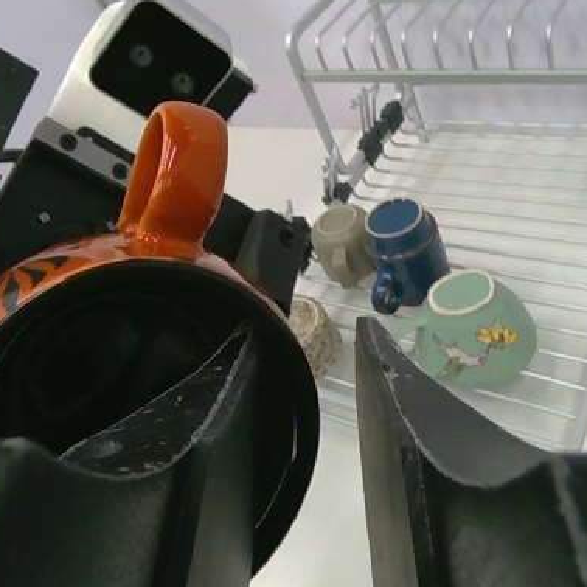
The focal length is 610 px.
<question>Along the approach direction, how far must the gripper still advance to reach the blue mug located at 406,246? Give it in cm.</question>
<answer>The blue mug located at 406,246 is 24 centimeters ahead.</answer>
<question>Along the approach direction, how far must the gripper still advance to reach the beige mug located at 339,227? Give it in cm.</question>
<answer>The beige mug located at 339,227 is 30 centimeters ahead.</answer>
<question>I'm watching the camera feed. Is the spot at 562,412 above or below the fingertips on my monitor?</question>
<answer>In the image, the spot at 562,412 is below the fingertips.</answer>
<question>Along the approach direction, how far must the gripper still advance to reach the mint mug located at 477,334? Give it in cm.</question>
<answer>The mint mug located at 477,334 is 15 centimeters ahead.</answer>
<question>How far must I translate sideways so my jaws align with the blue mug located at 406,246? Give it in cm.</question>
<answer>For the blue mug located at 406,246: 7 centimeters to the right.</answer>
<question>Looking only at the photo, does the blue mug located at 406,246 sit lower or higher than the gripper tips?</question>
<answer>The blue mug located at 406,246 is higher in the photo.</answer>
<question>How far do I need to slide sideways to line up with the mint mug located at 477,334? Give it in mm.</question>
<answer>Close to 112 millimeters to the right.</answer>
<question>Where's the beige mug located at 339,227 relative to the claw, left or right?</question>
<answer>right</answer>
